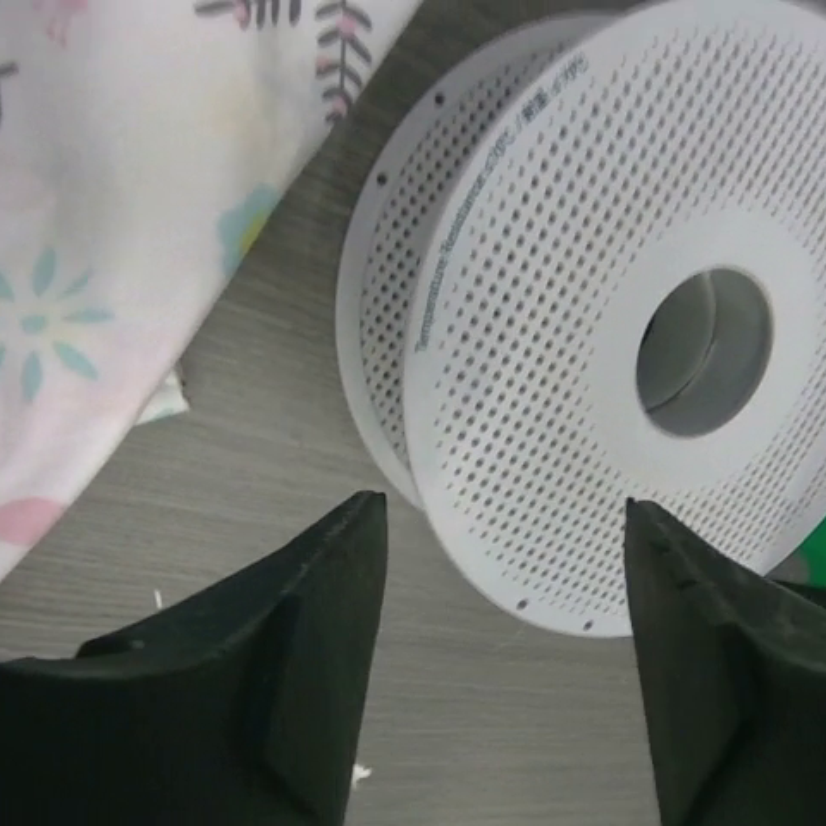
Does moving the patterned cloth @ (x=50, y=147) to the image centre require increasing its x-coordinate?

yes

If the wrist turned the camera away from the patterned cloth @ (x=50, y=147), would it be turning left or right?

right

